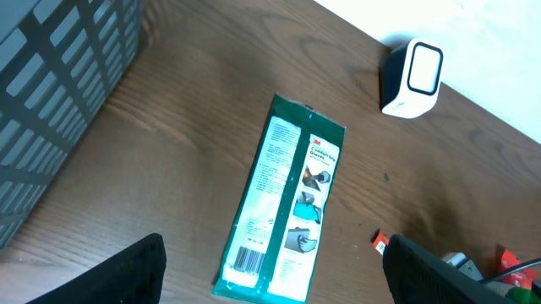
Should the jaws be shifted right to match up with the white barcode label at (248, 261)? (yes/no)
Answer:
no
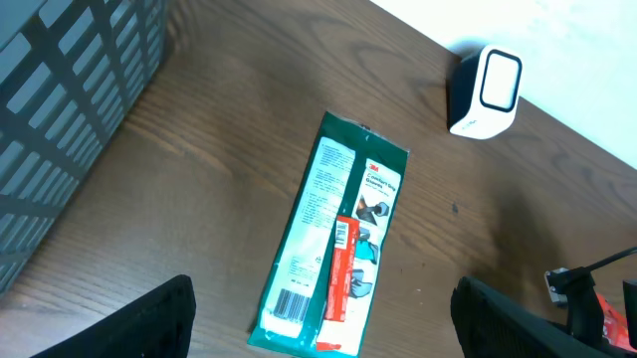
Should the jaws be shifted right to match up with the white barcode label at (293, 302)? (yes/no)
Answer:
no
